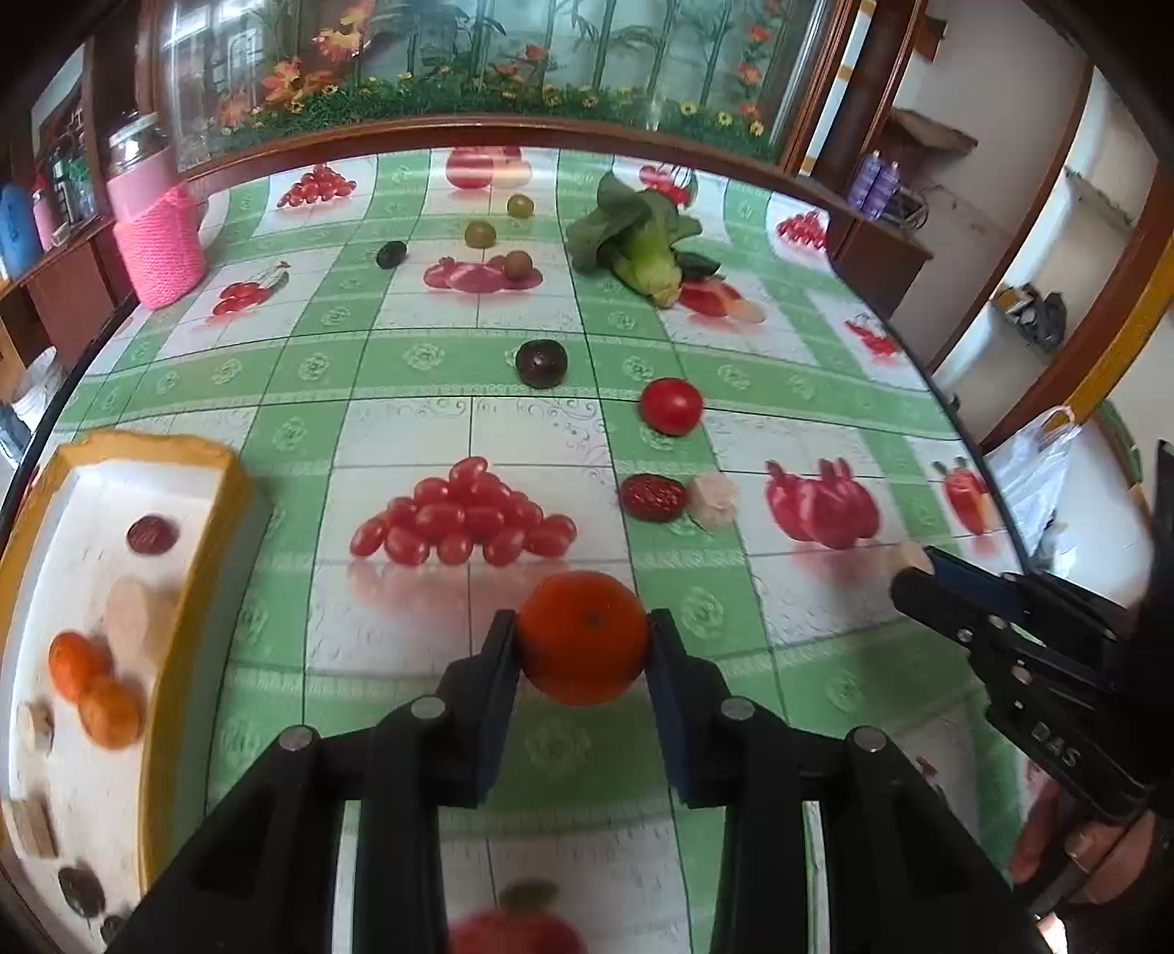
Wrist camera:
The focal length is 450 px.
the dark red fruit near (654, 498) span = 2.9 cm.
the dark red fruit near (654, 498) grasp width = 2.0 cm.
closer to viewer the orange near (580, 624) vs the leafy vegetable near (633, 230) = The orange.
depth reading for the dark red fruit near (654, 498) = 19.0 cm.
